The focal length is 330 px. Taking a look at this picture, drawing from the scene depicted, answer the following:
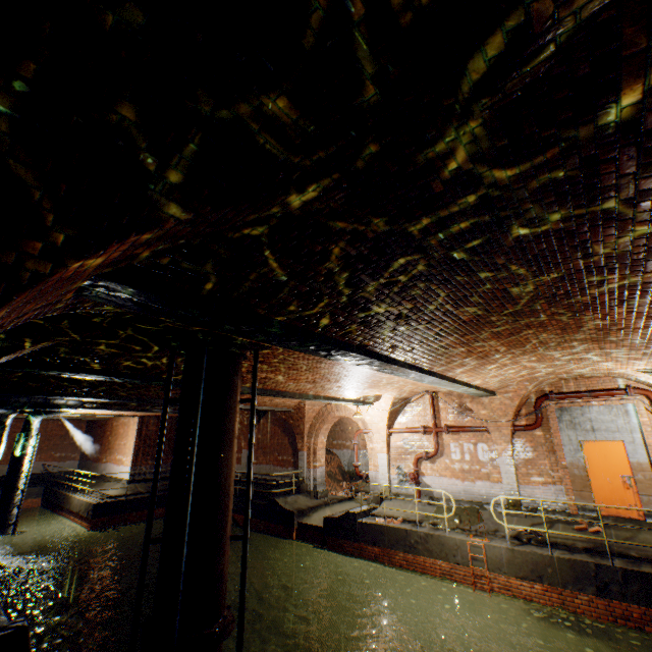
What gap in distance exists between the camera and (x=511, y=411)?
37.4ft

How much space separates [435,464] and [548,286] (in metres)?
11.2

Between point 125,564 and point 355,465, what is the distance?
13.0 meters

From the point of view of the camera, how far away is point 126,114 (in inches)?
64.0

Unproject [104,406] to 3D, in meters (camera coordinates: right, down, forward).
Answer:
(-10.29, 3.76, 15.14)

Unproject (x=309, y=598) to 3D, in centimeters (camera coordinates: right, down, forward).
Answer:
(-68, 1100, 1316)

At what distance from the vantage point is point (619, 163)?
2.07m

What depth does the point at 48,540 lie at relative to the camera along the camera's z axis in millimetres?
19406

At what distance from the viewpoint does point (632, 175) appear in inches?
84.7

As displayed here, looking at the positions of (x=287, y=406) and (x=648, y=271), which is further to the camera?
(x=287, y=406)

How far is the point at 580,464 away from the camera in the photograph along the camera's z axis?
10.3m

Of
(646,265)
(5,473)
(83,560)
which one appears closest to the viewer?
(646,265)

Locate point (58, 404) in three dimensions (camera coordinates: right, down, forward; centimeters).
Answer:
(-945, 279, 1152)

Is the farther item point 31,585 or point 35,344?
point 31,585

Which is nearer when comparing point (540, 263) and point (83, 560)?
point (540, 263)

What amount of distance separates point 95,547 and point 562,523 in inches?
788

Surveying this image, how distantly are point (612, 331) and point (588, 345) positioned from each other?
1260 mm

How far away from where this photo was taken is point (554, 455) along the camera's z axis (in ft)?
35.5

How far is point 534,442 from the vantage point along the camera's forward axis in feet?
37.0

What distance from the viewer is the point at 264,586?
14.5 meters

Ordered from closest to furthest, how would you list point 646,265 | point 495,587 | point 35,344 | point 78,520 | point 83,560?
point 646,265 < point 35,344 < point 495,587 < point 83,560 < point 78,520

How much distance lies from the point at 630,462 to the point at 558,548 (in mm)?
3347

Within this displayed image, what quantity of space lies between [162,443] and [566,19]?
6.52 meters
